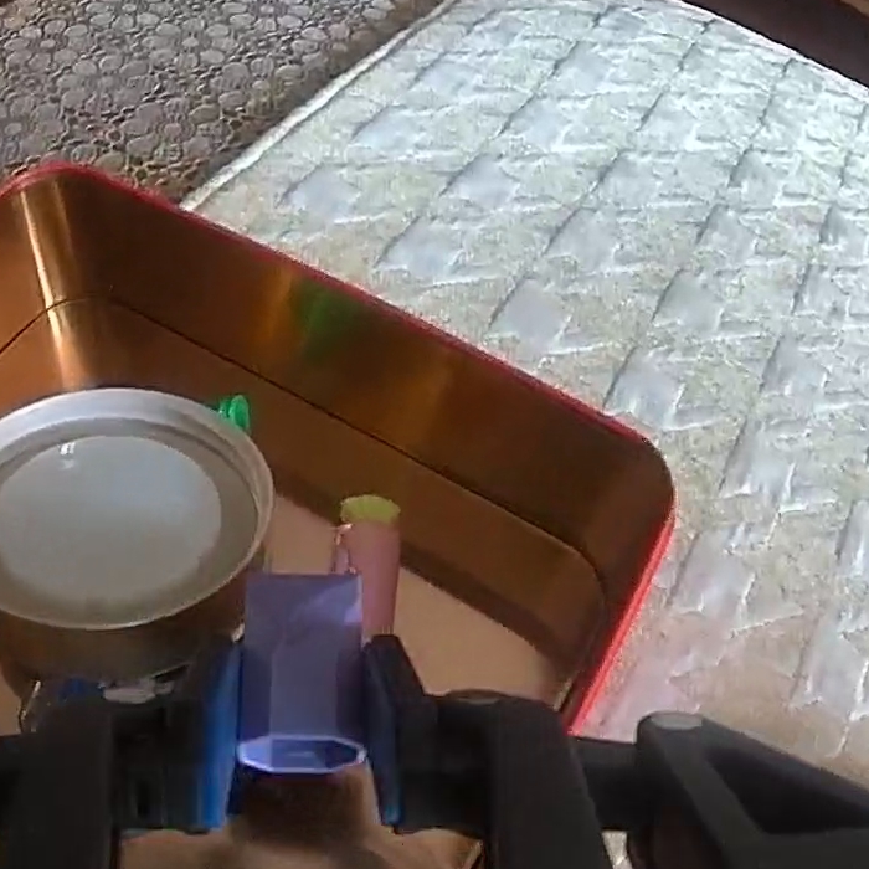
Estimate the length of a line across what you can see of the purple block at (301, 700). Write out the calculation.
Physical size ≈ 3.2 cm
Endpoints: (301, 575), (301, 774)
Size in the image = 774 - 575 = 199 px
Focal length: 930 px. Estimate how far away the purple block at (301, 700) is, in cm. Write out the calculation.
Depth = focal length * physical size / size in the image = 930 * 3.2 / 199 = 15.0 cm
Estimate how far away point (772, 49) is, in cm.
37.7
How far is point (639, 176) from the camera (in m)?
0.330
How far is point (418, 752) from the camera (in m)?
0.100
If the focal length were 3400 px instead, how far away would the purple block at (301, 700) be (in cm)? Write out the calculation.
Depth = focal length * physical size / size in the image = 3400 * 3.2 / 199 = 54.7 cm
